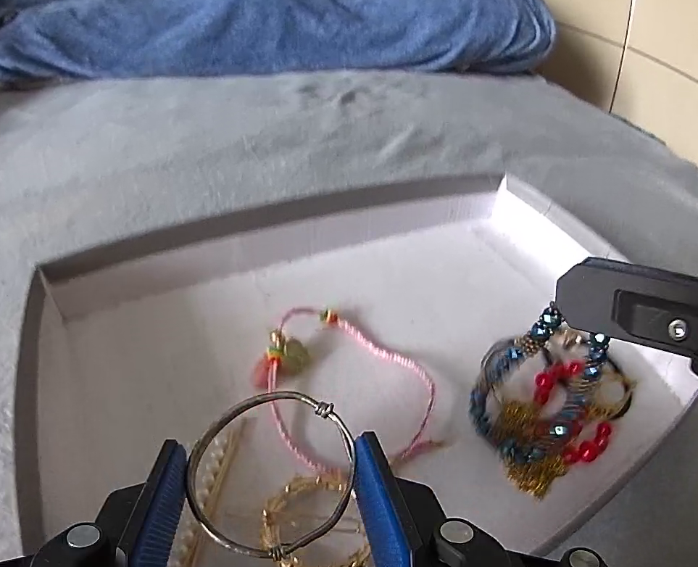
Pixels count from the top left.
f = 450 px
- For this image, determine the depth of the spot at pixel (367, 172). I need it in centimeters.
- About 36.3 cm
- What's the length of the vector from the spot at pixel (481, 112) to the spot at pixel (248, 375), in centimeters?
- About 55.0 cm
- how about the spot at pixel (533, 34), is it farther than 50 cm from the camera
(yes/no)
- Yes
- What distance is the spot at pixel (544, 385) from the camera at, in centimeters?
- About 18.2 cm
- Depth to the spot at pixel (418, 32), please. I need it in centimeters.
- About 80.1 cm
